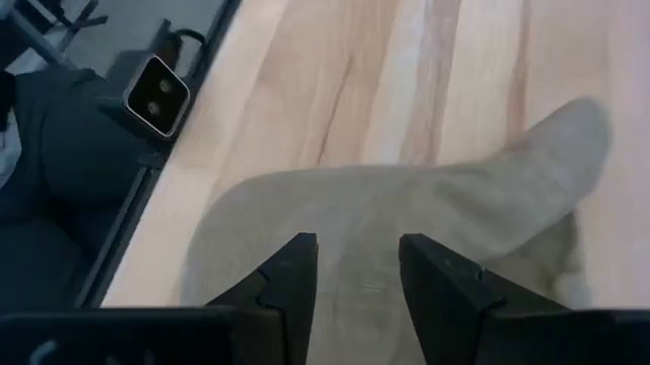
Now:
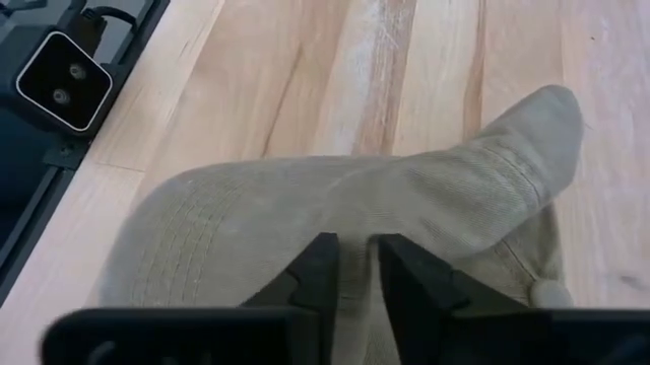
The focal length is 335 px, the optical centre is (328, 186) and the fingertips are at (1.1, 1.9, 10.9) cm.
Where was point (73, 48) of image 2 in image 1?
[164, 67]
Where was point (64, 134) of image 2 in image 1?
[154, 140]
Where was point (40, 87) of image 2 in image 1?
[140, 101]
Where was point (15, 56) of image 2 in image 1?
[123, 77]
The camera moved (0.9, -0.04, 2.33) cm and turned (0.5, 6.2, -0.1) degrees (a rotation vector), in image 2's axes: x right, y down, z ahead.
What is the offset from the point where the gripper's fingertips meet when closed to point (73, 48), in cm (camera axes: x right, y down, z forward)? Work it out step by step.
Match in image 1: (164, 67)
Lens distortion: small
With the camera's turn undone = (164, 67) rotated by (-0.5, -6.2, 0.1) degrees = (117, 63)
Disparity in x = 117 - 73 = 44 px
Pixels from centre = 117 - 328 = -211 px
Depth = (focal length * move right - pixels from centre * move ahead) / disparity = (335 * 0.9 - (-211) * 2.33) / 44 = (301.5 - (-491.63)) / 44 = 793.13 / 44 = 18.0 cm
Right of the camera ~ -13.9 cm
Down from the camera ~ -7.6 cm
From the fingertips = (right, down, depth) - fingertips = (-13.9, -7.6, 18.0) - (1.1, 1.9, 10.9) = (-15.0, -9.5, 7.1) cm
Would the fingertips close on that exact spot? no
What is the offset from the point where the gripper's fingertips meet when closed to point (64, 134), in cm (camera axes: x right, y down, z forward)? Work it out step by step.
Match in image 1: (154, 140)
Lens distortion: small
With the camera's turn undone = (154, 140) rotated by (-0.5, -6.2, 0.1) degrees = (105, 140)
Disparity in x = 105 - 64 = 41 px
Pixels from centre = 105 - 328 = -223 px
Depth = (focal length * move right - pixels from centre * move ahead) / disparity = (335 * 0.9 - (-223) * 2.33) / 41 = (301.5 - (-519.59)) / 41 = 821.09 / 41 = 20.0 cm
Right of the camera ~ -16.0 cm
Down from the camera ~ -3.2 cm
From the fingertips = (right, down, depth) - fingertips = (-16.0, -3.2, 20.0) - (1.1, 1.9, 10.9) = (-17.1, -5.1, 9.1) cm
Would the fingertips close on that exact spot? no
